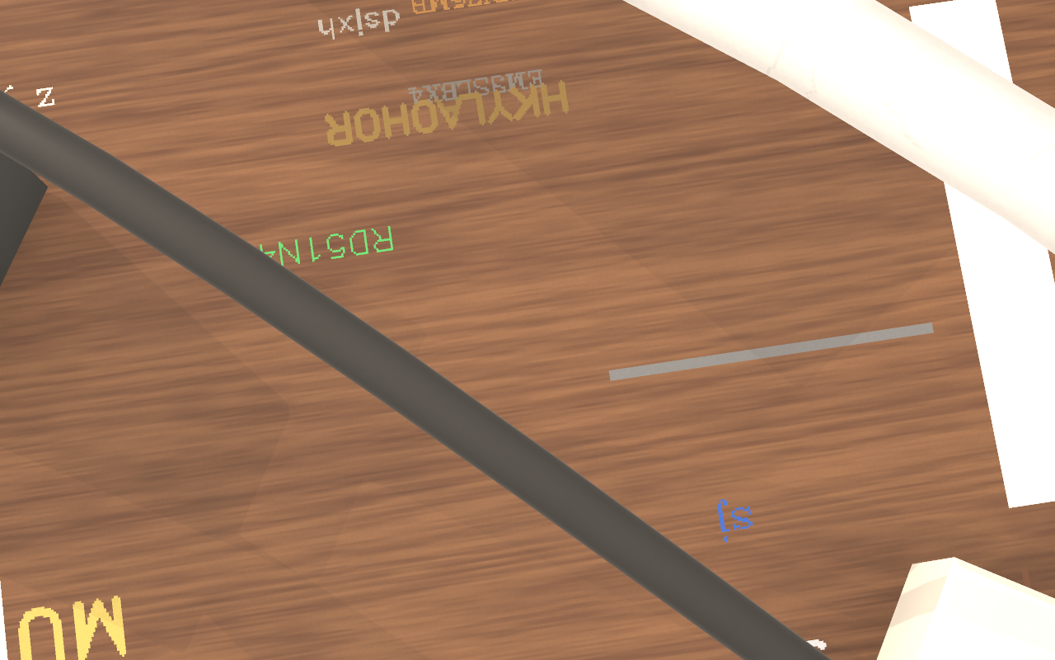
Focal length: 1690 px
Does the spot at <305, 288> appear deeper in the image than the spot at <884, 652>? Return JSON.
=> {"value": false}
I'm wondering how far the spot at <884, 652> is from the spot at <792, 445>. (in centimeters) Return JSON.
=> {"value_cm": 6.3}
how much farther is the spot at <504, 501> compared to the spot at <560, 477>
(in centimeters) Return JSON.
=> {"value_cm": 23.2}
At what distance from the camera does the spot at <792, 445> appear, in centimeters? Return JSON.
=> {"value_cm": 48.2}
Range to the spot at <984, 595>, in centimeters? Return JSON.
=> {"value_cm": 42.5}
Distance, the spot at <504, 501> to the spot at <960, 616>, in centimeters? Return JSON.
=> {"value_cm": 13.0}
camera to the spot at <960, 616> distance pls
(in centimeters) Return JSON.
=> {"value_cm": 42.4}
